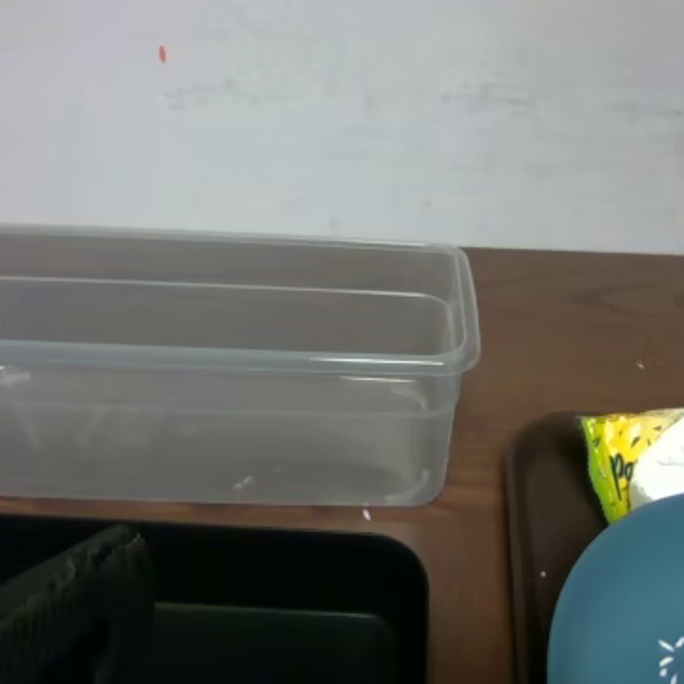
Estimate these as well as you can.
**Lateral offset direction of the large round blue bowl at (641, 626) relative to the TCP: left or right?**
right

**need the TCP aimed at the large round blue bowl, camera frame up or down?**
down

